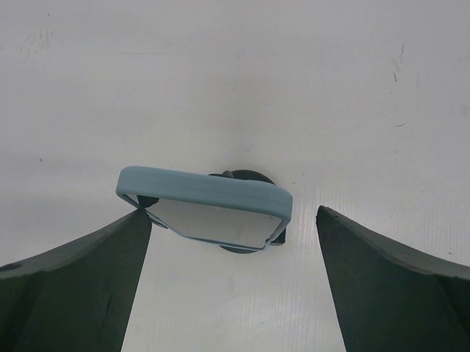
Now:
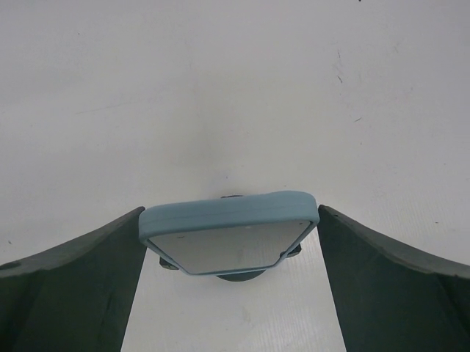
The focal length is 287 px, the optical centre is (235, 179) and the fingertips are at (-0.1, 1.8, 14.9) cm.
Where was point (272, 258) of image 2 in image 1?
[259, 242]
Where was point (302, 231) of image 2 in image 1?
[277, 225]
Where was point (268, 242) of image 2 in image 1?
[249, 226]
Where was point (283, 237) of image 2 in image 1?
[262, 225]
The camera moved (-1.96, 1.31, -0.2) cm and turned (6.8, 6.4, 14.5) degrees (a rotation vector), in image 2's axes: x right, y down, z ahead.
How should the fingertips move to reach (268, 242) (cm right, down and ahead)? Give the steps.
In image 1: (249, 226)
Lens distortion: small
With the camera's turn undone = (249, 226) rotated by (-6.8, -6.4, -14.5) degrees = (233, 260)
Parallax in x = 233 - 268 = -35 px
Pixels from centre = 233 - 235 = -2 px
Depth = (focal length × move right - pixels from centre × move ahead) / parallax = (287 × (-1.96) - (-2) × (-0.2)) / (-35) = (-562.52 - 0.4) / (-35) = -562.92 / (-35) = 16.1 cm
Right of the camera = (x - centre x) × depth / focal length = (268 - 235) × 16.1 / 287 = 1.9 cm
Down from the camera = (y - centre y) × depth / focal length = (242 - 179) × 16.1 / 287 = 3.5 cm
Offset = (right, down, depth) - fingertips = (1.9, 3.5, 16.1) - (-0.1, 1.8, 14.9) = (2.0, 1.7, 1.2) cm
Between the fingers? no
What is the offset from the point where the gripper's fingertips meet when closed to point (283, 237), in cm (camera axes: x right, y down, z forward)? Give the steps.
In image 1: (262, 225)
Lens distortion: small
With the camera's turn undone = (262, 225) rotated by (-6.8, -6.4, -14.5) degrees = (246, 256)
Parallax in x = 246 - 283 = -37 px
Pixels from centre = 246 - 235 = 11 px
Depth = (focal length × move right - pixels from centre × move ahead) / parallax = (287 × (-1.96) - 11 × (-0.2)) / (-37) = (-562.52 - (-2.2)) / (-37) = -560.32 / (-37) = 15.1 cm
Right of the camera = (x - centre x) × depth / focal length = (283 - 235) × 15.1 / 287 = 2.5 cm
Down from the camera = (y - centre y) × depth / focal length = (237 - 179) × 15.1 / 287 = 3.1 cm
Offset = (right, down, depth) - fingertips = (2.5, 3.1, 15.1) - (-0.1, 1.8, 14.9) = (2.6, 1.3, 0.2) cm
Between the fingers? maybe
